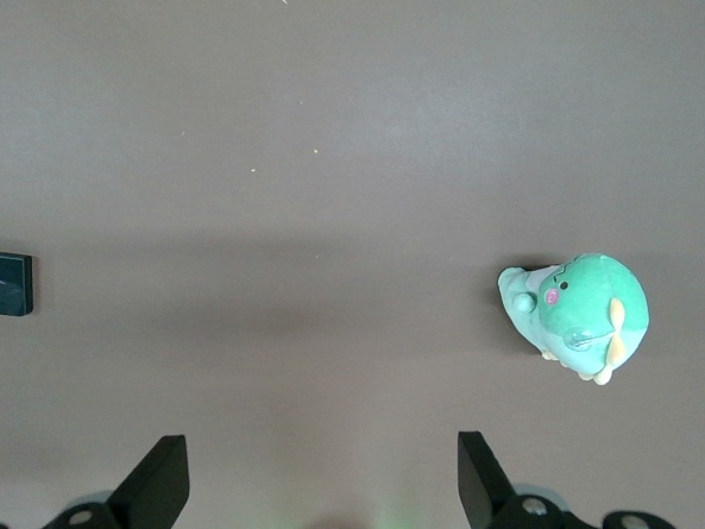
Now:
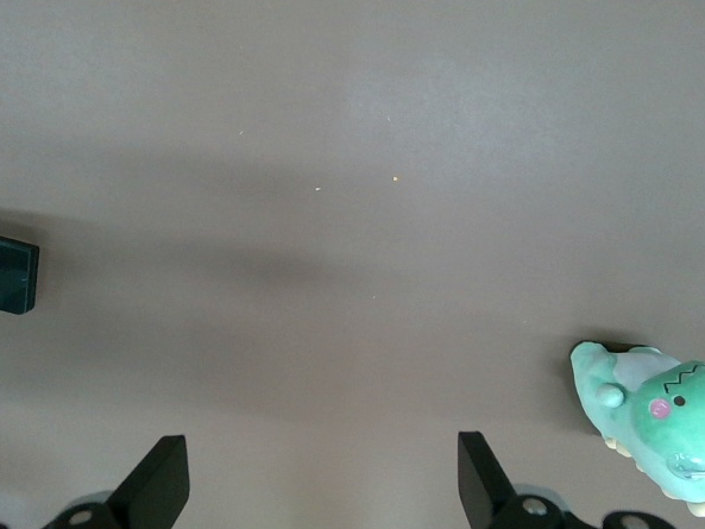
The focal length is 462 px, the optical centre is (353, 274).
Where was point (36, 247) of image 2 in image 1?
[28, 256]
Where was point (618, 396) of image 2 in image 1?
[527, 299]
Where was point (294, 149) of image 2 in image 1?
[228, 140]
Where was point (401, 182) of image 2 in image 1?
[321, 153]
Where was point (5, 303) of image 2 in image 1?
[6, 308]
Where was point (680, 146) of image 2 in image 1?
[548, 86]
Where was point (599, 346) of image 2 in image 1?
[519, 269]
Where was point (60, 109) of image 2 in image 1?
[34, 138]
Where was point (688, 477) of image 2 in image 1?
[581, 347]
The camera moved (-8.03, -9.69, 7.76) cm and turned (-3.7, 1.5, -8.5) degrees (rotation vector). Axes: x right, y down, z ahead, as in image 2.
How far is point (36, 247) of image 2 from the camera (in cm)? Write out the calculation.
Same point in image 1: (28, 256)
Lens distortion: small
Without the rotation = (28, 256) rotated by (3.7, -1.5, 8.5) degrees = (16, 175)
Parallax in y = 175 - 247 = -72 px
Pixels from centre = 175 - 274 = -99 px
Depth = (focal length * move down - pixels from centre * move ahead) / parallax = (462 * (-9.69) - (-99) * 7.76) / (-72) = (-4476.78 - (-768.24)) / (-72) = -3708.54 / (-72) = 51.5 cm
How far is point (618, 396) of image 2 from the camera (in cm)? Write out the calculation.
Same point in image 1: (527, 299)
Lens distortion: small
Without the rotation = (527, 299) rotated by (3.7, -1.5, 8.5) degrees = (510, 293)
Parallax in x = 510 - 618 = -108 px
Pixels from centre = 510 - 353 = 157 px
Depth = (focal length * move right - pixels from centre * move ahead) / parallax = (462 * (-8.03) - 157 * 7.76) / (-108) = (-3709.86 - 1218.32) / (-108) = -4928.18 / (-108) = 45.6 cm
